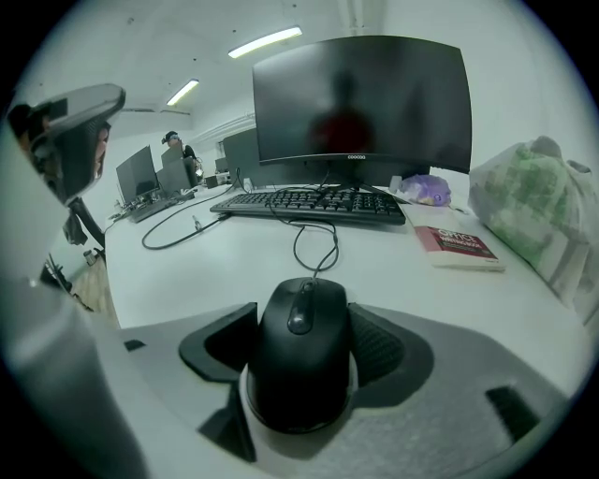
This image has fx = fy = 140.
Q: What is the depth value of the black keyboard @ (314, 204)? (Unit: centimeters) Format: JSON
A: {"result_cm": 26.0}
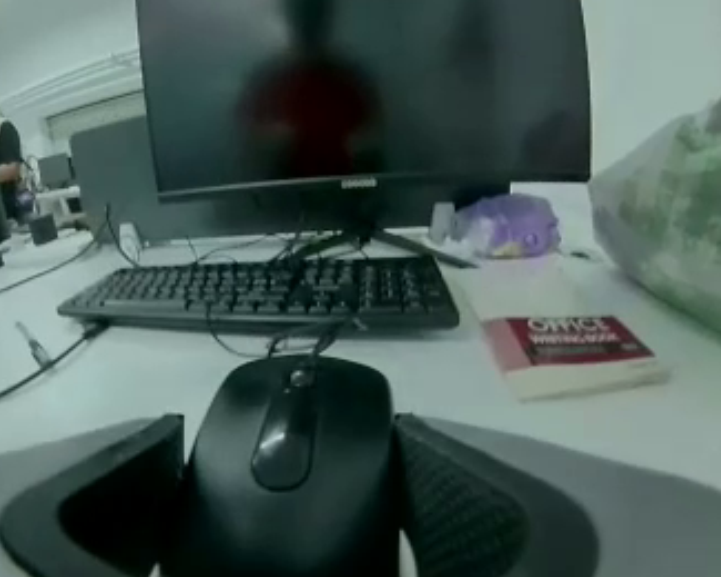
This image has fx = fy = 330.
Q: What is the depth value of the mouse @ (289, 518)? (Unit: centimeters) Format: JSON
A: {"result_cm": 8.4}
